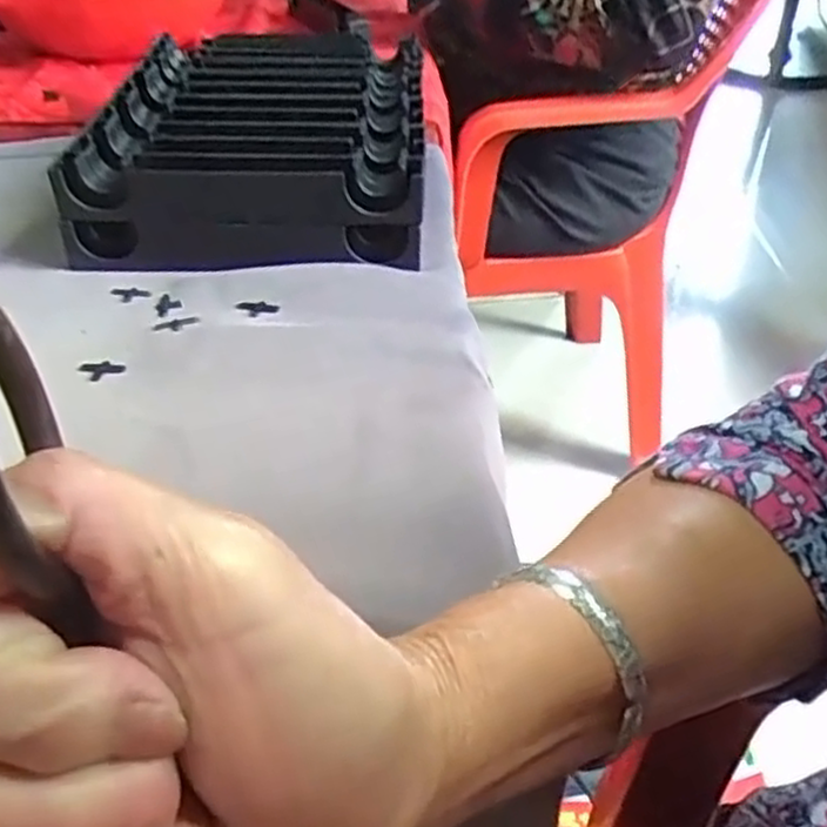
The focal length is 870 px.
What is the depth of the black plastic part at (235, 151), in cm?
57.0
